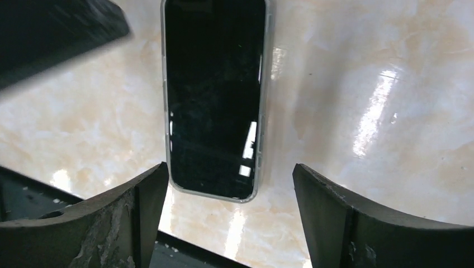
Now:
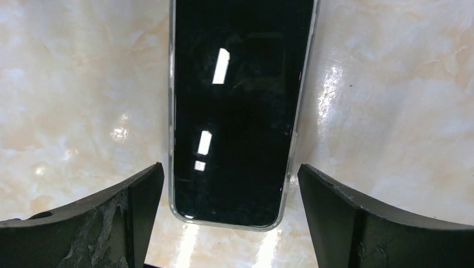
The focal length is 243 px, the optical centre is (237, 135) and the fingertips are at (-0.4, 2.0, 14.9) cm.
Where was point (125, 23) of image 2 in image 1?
[135, 34]
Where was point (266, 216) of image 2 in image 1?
[243, 189]
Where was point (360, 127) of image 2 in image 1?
[322, 111]
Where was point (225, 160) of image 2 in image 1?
[207, 139]
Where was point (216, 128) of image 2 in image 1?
[198, 112]
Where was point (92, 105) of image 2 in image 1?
[115, 97]
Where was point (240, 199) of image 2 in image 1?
[220, 172]
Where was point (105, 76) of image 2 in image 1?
[123, 75]
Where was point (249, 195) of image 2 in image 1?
[227, 169]
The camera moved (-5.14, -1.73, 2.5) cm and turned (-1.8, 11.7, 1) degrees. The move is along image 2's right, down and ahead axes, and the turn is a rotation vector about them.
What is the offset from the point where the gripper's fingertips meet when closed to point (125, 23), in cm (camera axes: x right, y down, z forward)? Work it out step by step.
Match in image 1: (135, 34)
Lens distortion: small
Without the rotation = (135, 34) rotated by (1.8, -11.7, -1) degrees = (66, 15)
Parallax in x = 66 - 125 = -59 px
Pixels from centre = 66 - 237 = -171 px
Depth = (focal length * move right - pixels from centre * move ahead) / parallax = (243 * (-5.14) - (-171) * 2.5) / (-59) = (-1249.02 - (-427.5)) / (-59) = -821.52 / (-59) = 13.9 cm
Right of the camera = (x - centre x) * depth / focal length = (125 - 237) * 13.9 / 243 = -6.4 cm
Down from the camera = (y - centre y) * depth / focal length = (23 - 135) * 13.9 / 243 = -6.4 cm
From the fingertips = (right, down, depth) - fingertips = (-6.4, -6.4, 13.9) - (-0.4, 2.0, 14.9) = (-6.0, -8.4, -1.0) cm
Would the fingertips close on that exact spot? no
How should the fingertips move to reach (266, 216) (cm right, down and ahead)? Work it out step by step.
Match in image 1: (243, 189)
Lens distortion: small
Without the rotation = (243, 189) rotated by (1.8, -11.7, -1) degrees = (194, 182)
Parallax in x = 194 - 266 = -72 px
Pixels from centre = 194 - 237 = -43 px
Depth = (focal length * move right - pixels from centre * move ahead) / parallax = (243 * (-5.14) - (-43) * 2.5) / (-72) = (-1249.02 - (-107.5)) / (-72) = -1141.52 / (-72) = 15.9 cm
Right of the camera = (x - centre x) * depth / focal length = (266 - 237) * 15.9 / 243 = 1.9 cm
Down from the camera = (y - centre y) * depth / focal length = (216 - 135) * 15.9 / 243 = 5.3 cm
From the fingertips = (right, down, depth) - fingertips = (1.9, 5.3, 15.9) - (-0.4, 2.0, 14.9) = (2.3, 3.3, 1.0) cm
Would the fingertips close on that exact spot? no
